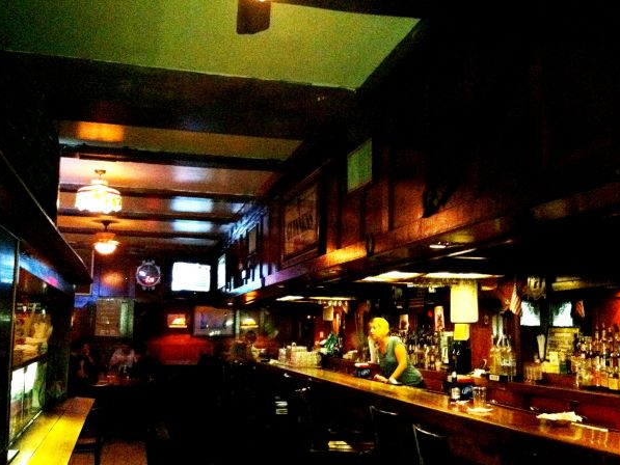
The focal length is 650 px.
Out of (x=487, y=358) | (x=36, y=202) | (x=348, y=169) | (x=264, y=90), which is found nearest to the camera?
(x=36, y=202)

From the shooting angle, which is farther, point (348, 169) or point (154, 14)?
point (348, 169)

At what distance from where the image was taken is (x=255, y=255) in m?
9.63

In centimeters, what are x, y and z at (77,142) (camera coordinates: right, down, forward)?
(-243, -94, 678)

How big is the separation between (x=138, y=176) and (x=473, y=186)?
5549 mm

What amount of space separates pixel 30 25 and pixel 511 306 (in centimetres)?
631

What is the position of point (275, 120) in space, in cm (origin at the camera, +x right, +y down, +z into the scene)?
(-28, -92, 533)

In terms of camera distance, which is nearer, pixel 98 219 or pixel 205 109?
pixel 205 109

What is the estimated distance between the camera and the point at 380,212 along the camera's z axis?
507 cm

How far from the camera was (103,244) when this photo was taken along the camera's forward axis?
35.1 feet

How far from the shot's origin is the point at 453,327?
32.6 ft

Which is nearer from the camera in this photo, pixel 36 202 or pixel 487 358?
pixel 36 202

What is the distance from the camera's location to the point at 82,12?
3.97 meters

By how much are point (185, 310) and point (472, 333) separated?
8.67m

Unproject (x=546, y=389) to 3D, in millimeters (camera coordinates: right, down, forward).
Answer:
(2565, 1704, 7001)

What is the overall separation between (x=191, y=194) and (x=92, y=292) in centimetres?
737

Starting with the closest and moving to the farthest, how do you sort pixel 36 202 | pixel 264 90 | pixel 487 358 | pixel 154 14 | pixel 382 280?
1. pixel 36 202
2. pixel 154 14
3. pixel 264 90
4. pixel 382 280
5. pixel 487 358

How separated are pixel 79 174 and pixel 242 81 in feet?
13.3

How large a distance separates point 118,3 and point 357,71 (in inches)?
70.4

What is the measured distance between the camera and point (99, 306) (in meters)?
15.3

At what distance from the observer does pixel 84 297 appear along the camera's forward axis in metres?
15.4

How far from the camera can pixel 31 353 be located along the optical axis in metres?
5.46

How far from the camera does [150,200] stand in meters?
9.66
